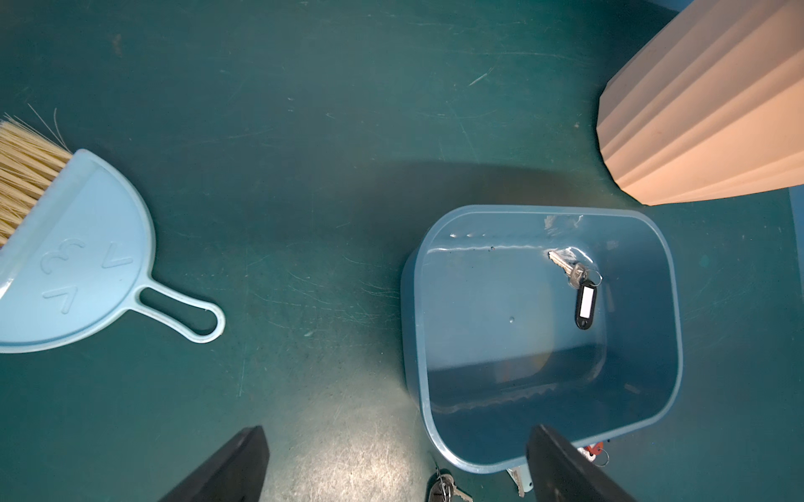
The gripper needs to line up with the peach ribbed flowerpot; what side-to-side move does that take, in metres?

0.240 to the right

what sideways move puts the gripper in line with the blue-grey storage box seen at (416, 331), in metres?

0.011 to the right

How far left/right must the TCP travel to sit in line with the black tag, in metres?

0.193 to the right

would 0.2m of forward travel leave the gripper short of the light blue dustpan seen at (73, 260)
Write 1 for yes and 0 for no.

0

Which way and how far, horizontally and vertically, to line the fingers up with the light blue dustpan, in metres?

0.197 to the left, then 0.015 up

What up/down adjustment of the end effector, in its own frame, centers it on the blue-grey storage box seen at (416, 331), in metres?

0.021 down

